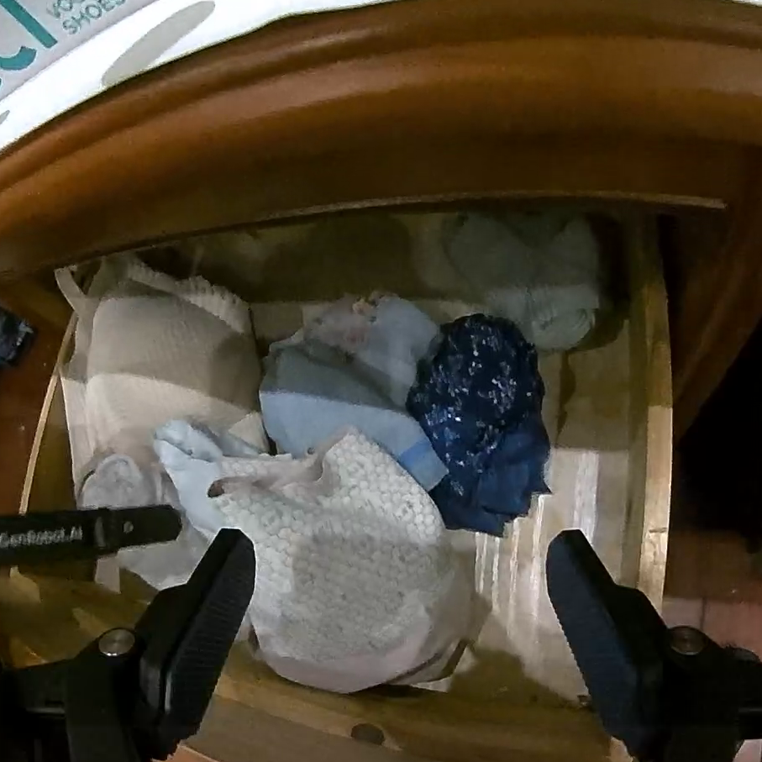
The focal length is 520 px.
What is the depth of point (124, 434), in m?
0.275
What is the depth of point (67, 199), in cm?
11.3
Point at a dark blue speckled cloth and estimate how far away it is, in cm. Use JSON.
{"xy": [475, 398], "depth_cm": 23.1}
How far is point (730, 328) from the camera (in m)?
0.180
